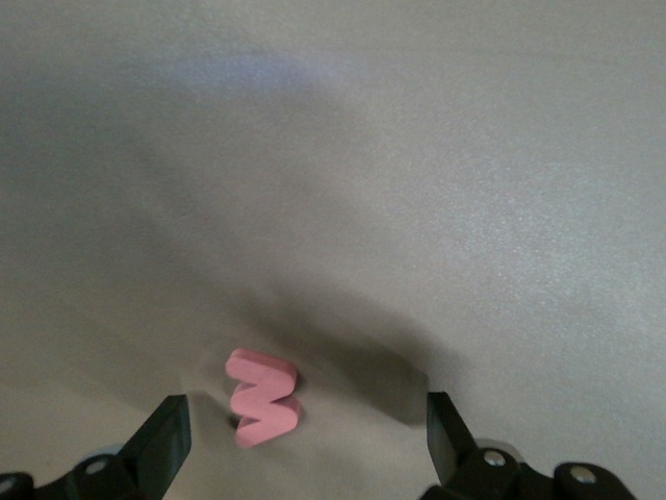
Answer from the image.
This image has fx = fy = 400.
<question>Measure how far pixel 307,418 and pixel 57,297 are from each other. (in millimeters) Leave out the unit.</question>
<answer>105</answer>
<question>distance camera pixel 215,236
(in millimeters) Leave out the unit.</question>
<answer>144</answer>
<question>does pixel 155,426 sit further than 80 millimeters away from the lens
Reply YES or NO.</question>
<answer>YES</answer>
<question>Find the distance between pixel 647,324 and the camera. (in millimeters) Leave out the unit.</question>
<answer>145</answer>
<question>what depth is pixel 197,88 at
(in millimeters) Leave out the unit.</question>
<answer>135</answer>
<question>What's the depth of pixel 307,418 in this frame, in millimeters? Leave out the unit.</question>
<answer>156</answer>
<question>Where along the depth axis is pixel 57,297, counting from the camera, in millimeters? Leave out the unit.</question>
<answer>149</answer>
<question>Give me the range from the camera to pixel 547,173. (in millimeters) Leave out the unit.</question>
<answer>137</answer>
